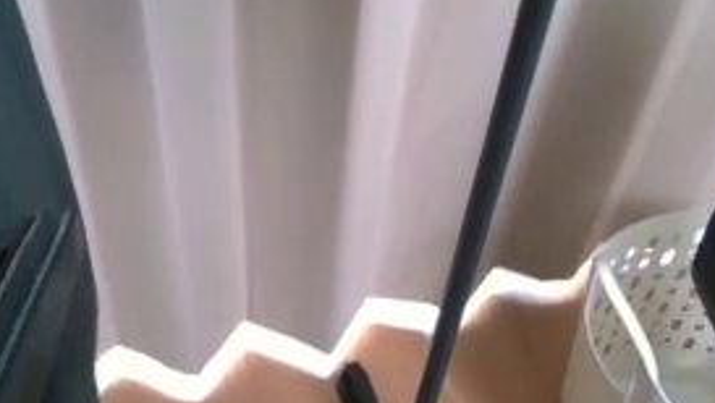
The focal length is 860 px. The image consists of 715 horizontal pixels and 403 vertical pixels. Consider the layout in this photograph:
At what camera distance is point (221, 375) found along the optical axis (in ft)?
3.933

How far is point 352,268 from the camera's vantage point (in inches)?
45.81

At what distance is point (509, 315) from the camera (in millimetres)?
1326

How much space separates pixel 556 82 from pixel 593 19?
87 millimetres

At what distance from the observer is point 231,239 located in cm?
109.3

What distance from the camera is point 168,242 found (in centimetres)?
100.3

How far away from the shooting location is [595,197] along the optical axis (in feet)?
4.011

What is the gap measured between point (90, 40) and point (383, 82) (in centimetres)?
33.3

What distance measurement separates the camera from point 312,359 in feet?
4.032

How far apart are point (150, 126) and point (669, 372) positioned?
0.789 meters

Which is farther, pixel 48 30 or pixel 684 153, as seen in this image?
pixel 684 153

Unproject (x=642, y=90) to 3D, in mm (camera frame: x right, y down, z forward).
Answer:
(355, -137, 1092)

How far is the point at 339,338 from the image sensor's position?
4.056 feet

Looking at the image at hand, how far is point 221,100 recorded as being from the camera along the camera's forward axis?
94.7cm

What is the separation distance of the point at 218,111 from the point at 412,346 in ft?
1.648

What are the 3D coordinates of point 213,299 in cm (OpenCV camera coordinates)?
(-19.4, 13.2, 112.9)

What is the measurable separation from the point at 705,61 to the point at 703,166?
19.7cm

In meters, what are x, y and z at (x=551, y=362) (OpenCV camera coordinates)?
(0.287, 0.241, 1.261)

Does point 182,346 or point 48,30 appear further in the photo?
point 182,346

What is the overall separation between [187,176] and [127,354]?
1.106 ft
